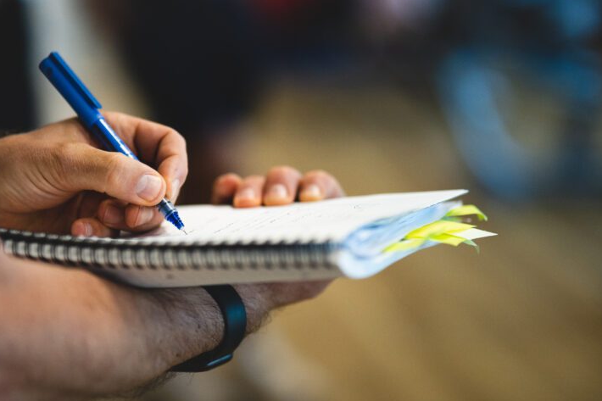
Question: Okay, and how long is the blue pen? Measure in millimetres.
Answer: 145 millimeters

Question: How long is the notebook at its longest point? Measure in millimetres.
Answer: 266 millimeters

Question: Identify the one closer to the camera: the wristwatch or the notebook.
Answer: the notebook

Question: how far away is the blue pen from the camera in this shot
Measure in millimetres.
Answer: 748 millimeters

